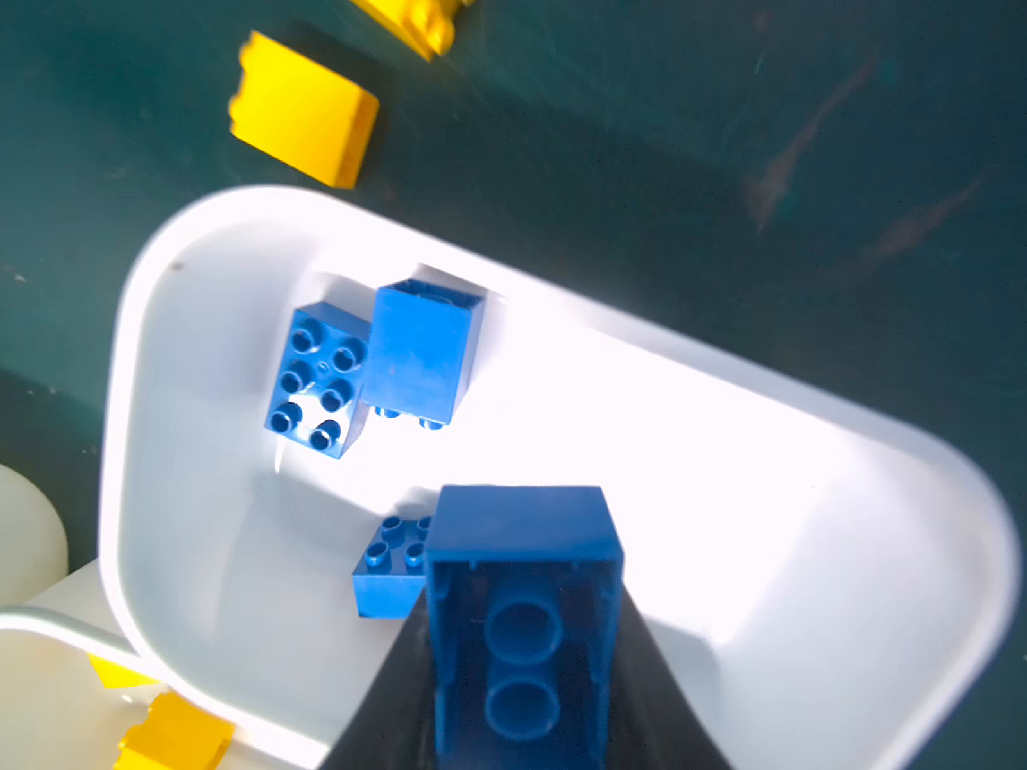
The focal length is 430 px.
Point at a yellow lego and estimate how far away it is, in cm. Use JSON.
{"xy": [303, 113], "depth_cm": 14.2}
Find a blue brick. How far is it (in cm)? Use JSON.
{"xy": [316, 410], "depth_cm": 16.1}
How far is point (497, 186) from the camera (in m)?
0.16
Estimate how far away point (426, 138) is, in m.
0.15
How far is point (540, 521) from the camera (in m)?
0.07
